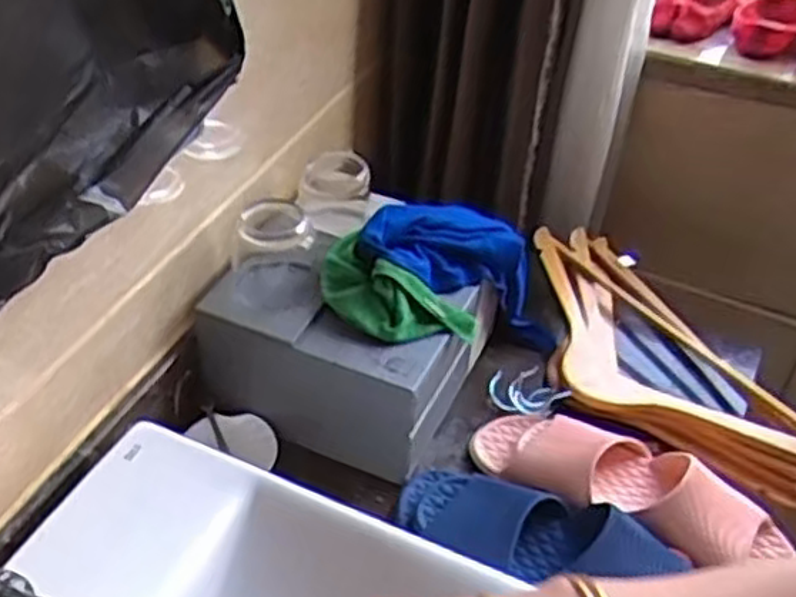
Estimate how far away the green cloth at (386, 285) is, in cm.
83.1
